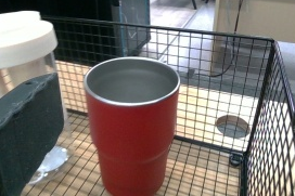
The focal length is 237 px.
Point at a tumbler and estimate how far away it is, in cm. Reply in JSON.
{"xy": [131, 119], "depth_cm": 18.1}
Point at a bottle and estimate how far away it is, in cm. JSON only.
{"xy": [4, 50], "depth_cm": 18.5}
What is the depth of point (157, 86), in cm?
25.0
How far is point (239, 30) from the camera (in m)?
1.468
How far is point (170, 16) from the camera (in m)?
2.845
